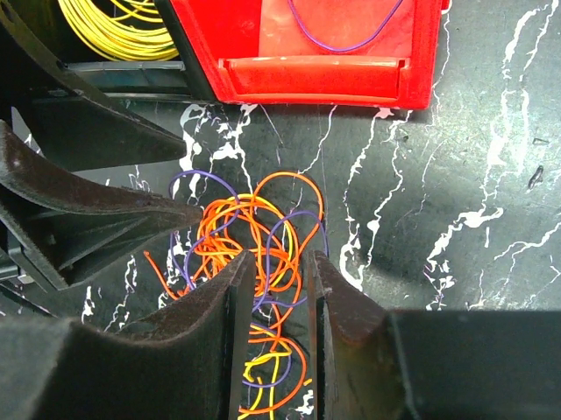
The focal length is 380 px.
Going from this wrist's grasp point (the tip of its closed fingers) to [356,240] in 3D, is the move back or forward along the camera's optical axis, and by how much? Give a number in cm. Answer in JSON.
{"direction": "forward", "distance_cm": 8.6}

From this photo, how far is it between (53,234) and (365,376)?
0.569ft

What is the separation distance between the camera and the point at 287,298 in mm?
255

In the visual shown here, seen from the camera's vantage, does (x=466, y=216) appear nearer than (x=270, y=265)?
Yes

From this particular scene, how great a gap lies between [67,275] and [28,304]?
223 mm

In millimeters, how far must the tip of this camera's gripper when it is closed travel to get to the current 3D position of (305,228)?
100

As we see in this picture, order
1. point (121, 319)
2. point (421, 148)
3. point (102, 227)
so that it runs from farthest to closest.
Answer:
point (121, 319) > point (421, 148) > point (102, 227)

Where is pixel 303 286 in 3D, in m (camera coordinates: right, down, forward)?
(0.016, 0.051, 0.250)

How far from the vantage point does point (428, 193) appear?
0.216 meters

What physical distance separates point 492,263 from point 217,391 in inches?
6.97

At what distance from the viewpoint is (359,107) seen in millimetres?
227

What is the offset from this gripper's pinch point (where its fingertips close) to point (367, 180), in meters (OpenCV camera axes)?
(0.054, -0.037, 0.080)

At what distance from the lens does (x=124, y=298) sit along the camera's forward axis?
0.313 m

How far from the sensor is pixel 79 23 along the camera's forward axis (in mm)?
244

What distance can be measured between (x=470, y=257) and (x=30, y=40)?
0.242 meters

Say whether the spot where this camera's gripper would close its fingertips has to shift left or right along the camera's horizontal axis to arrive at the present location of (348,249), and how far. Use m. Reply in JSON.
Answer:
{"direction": "right", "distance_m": 0.044}

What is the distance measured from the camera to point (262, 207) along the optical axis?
254 mm

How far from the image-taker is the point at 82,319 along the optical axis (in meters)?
0.334

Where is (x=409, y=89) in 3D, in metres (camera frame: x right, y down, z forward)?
(0.062, -0.058, 0.179)

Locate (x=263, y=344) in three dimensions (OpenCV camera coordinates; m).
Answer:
(-0.012, 0.095, 0.266)

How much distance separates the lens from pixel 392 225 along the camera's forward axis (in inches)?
8.88

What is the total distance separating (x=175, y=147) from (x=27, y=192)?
0.382 ft

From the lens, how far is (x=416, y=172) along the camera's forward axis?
21.7 cm

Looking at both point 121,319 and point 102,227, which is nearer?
point 102,227

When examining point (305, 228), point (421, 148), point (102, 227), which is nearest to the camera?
point (102, 227)

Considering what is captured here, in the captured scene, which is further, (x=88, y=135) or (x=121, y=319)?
(x=121, y=319)

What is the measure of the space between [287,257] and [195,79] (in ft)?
0.403
